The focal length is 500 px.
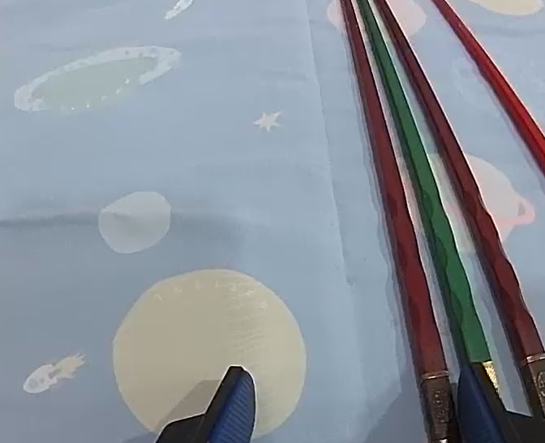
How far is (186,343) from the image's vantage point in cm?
13.4

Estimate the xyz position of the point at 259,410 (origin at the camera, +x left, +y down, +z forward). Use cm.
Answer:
(0.4, 4.8, 12.2)

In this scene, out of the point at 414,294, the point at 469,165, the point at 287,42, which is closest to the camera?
the point at 414,294

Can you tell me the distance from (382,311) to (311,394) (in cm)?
3.1

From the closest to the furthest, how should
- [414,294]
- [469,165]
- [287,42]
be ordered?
[414,294] < [469,165] < [287,42]

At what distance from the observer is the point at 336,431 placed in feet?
0.387

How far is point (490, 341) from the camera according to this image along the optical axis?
0.419 ft

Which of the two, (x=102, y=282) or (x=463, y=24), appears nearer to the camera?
(x=102, y=282)

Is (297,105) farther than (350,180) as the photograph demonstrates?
Yes

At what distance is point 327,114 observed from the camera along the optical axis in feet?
0.594

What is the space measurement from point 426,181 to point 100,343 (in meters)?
0.114

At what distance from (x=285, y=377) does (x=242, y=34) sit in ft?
0.497

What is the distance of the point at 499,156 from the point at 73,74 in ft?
0.594

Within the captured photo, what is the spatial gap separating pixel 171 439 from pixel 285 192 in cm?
9.1

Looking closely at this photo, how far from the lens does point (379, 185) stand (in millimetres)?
161

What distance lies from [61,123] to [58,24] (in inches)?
3.23

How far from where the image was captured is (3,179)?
172 millimetres

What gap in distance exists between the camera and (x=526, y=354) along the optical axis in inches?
4.79

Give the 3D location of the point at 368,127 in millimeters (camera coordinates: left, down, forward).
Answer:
(-34, -34, 175)

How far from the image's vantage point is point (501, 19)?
21.9 centimetres

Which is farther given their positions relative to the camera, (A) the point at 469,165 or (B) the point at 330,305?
(A) the point at 469,165

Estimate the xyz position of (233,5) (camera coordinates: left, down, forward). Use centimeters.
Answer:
(2.2, -10.5, 22.7)

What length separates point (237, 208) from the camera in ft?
0.521
